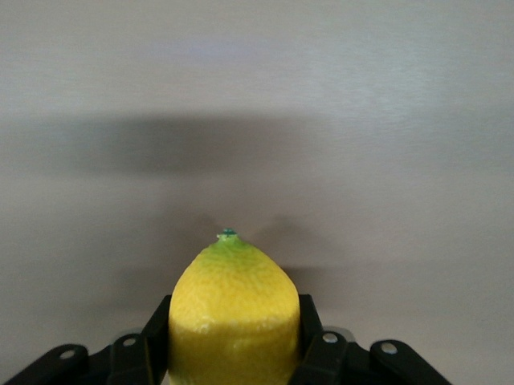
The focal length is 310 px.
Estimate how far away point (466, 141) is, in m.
0.148
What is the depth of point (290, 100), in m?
0.148
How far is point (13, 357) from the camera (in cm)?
18.9
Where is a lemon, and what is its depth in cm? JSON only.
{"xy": [234, 308], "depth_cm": 11.5}
